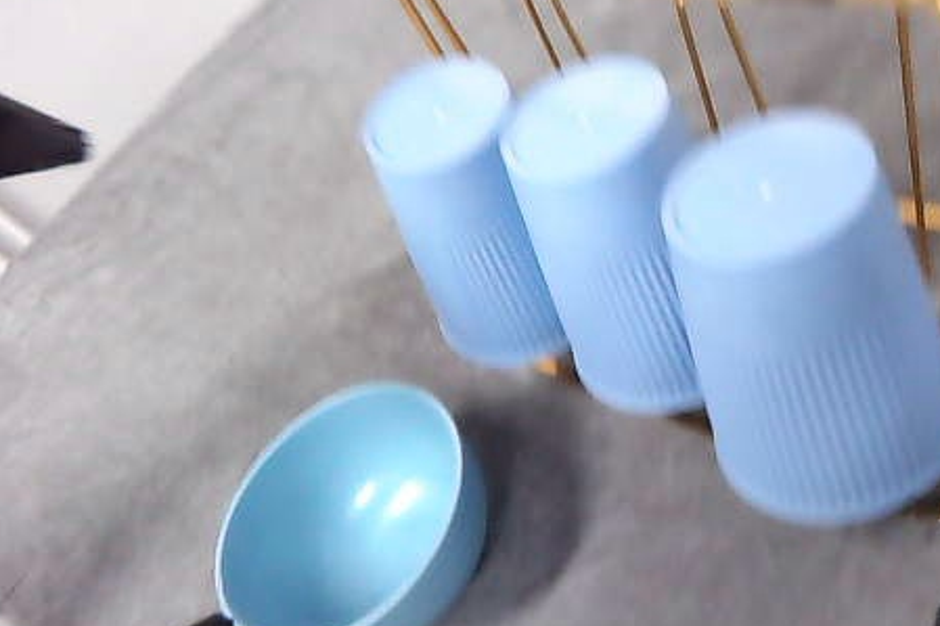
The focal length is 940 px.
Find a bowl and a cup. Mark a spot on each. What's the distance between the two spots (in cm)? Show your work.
Bowl: pixel (350, 539), depth: about 42.8 cm
Cup: pixel (834, 392), depth: about 25.3 cm
Difference in the image plane: about 18.4 cm
Depth difference = 42.8 - 25.3 = 17.5 cm
Distance = sqrt(difference in the image plane^2 + depth difference^2) = sqrt(18.4^2 + 17.5^2) = 25.4 cm
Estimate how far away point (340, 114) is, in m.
0.67
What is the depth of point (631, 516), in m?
0.38
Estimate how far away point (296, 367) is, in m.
0.54
